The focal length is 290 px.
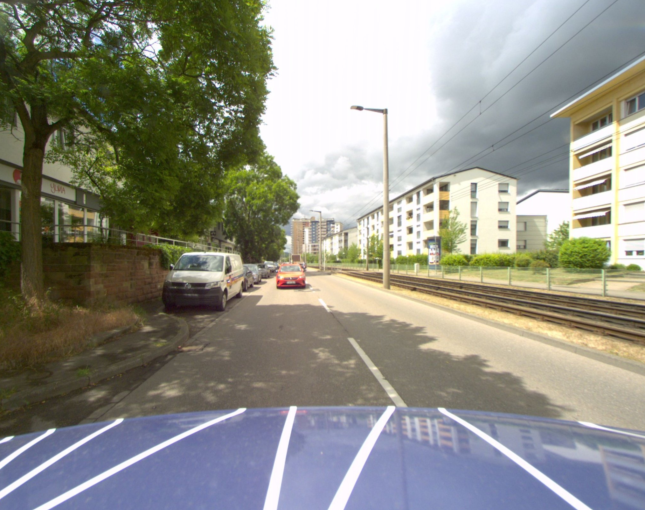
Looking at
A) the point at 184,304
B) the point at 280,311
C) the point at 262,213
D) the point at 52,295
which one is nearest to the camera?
the point at 52,295

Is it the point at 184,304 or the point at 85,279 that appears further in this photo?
the point at 184,304

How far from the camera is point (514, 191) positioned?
149 feet

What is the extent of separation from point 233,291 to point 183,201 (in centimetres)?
560

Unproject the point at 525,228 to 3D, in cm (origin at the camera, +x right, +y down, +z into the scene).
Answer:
(3020, -400, 4723)

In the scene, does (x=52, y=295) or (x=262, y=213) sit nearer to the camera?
(x=52, y=295)

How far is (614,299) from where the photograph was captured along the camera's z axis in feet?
41.6

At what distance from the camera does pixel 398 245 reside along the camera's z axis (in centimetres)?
5810

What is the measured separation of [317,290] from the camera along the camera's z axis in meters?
16.2

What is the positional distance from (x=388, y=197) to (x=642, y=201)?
67.2 feet

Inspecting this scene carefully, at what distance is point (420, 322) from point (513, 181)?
4671cm

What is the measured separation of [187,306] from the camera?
8.10 m

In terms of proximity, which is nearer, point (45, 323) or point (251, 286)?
point (45, 323)

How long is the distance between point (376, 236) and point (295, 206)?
3528 centimetres

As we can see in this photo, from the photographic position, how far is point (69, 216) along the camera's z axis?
11.5 m

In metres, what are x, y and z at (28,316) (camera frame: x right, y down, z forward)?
(-5.17, 1.07, 4.54)

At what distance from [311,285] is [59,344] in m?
16.0

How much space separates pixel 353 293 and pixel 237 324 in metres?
7.69

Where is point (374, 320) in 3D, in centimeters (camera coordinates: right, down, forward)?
(139, 182, 818)

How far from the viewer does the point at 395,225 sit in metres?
59.3

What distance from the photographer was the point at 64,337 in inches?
163

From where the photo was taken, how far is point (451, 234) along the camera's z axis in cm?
3867

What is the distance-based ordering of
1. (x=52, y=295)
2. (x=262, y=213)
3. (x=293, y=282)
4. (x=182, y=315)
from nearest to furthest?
(x=52, y=295) → (x=182, y=315) → (x=293, y=282) → (x=262, y=213)
